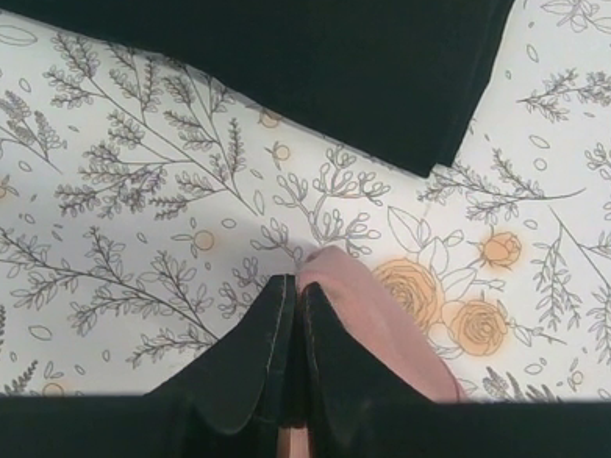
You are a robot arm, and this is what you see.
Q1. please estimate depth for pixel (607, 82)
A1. 12.3 inches

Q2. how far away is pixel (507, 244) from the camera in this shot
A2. 11.8 inches

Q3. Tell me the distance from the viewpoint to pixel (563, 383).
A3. 11.9 inches

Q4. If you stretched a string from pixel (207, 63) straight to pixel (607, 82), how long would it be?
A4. 8.0 inches

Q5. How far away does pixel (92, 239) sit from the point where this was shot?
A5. 10.8 inches

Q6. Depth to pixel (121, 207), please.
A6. 10.9 inches

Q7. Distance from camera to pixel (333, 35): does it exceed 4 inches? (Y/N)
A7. Y

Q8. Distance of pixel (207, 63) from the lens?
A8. 10.5 inches

